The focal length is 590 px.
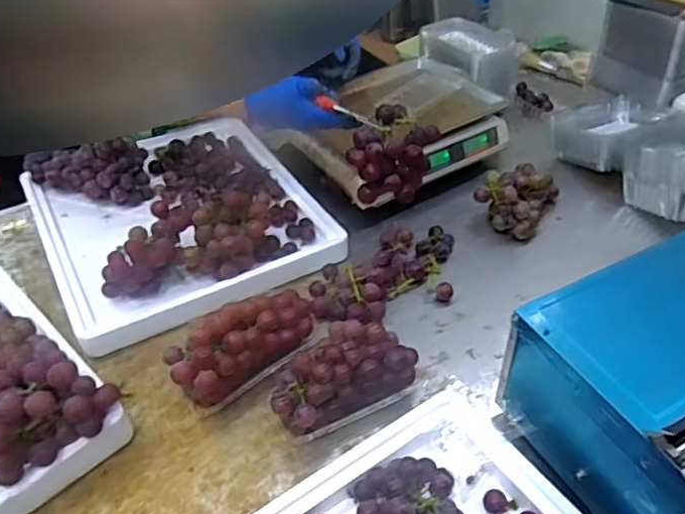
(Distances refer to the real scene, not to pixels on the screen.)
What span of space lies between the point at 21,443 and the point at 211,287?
1.008 feet

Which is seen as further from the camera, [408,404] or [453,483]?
[408,404]

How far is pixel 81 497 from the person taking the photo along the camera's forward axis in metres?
0.652

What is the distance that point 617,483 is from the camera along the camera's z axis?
534 mm

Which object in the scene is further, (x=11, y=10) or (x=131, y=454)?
(x=11, y=10)

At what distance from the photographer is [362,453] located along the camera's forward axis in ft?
2.075

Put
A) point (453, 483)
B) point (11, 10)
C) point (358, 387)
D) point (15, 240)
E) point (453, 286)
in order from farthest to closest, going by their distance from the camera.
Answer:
point (11, 10), point (15, 240), point (453, 286), point (358, 387), point (453, 483)

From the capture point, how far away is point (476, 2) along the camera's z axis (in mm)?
1848

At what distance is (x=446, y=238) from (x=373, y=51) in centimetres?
94.4

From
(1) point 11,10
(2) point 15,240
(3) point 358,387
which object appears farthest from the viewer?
(1) point 11,10

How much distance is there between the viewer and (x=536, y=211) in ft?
3.119

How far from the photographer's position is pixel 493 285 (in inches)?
35.00

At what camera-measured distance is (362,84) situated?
1148 millimetres

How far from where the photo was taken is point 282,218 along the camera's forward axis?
0.953m

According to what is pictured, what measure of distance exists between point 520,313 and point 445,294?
263mm

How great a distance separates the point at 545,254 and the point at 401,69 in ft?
1.619

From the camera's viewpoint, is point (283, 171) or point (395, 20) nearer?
point (283, 171)

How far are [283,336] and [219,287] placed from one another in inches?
6.43

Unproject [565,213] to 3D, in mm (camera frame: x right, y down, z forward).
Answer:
(402, -79, 1037)

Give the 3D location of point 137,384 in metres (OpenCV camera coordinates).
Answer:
(-0.250, 0.157, 0.756)

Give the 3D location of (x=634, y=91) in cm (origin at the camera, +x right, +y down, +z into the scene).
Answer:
(60.0, -34.1, 118.0)

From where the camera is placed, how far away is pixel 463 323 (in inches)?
32.39

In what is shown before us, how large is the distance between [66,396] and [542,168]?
3.019ft
